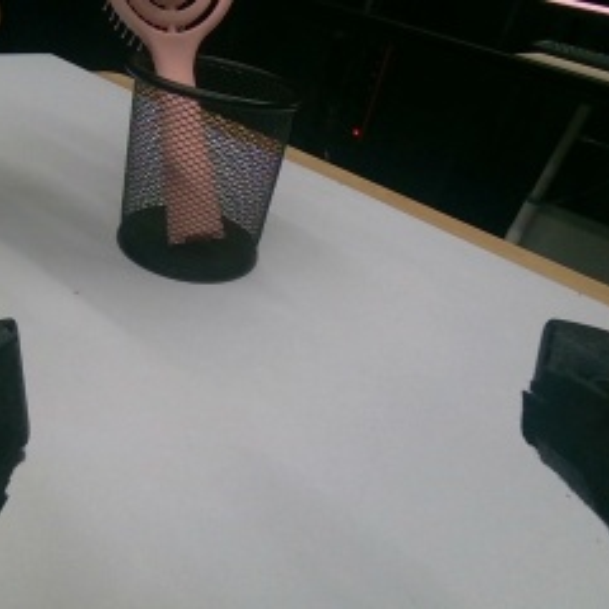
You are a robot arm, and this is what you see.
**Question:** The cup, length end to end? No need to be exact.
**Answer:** 5 in

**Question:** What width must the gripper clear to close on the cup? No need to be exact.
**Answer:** 3 in

